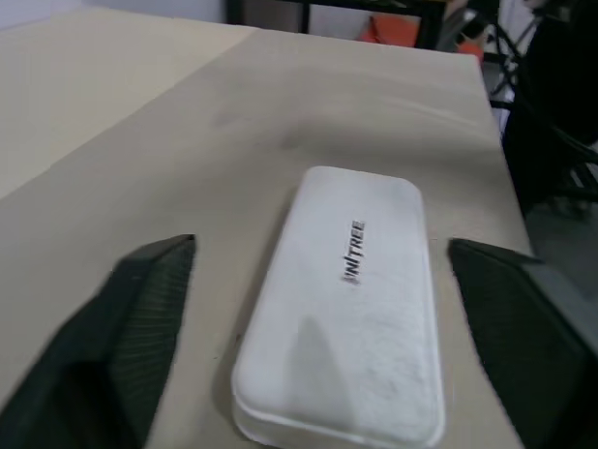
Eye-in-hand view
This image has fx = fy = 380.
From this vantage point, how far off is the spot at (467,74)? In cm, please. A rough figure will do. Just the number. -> 54
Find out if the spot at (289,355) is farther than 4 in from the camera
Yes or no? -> Yes
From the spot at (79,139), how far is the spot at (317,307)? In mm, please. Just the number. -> 275
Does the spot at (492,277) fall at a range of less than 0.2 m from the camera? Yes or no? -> Yes
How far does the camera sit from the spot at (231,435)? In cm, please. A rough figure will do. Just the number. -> 14
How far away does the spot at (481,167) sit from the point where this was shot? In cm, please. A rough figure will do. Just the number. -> 33
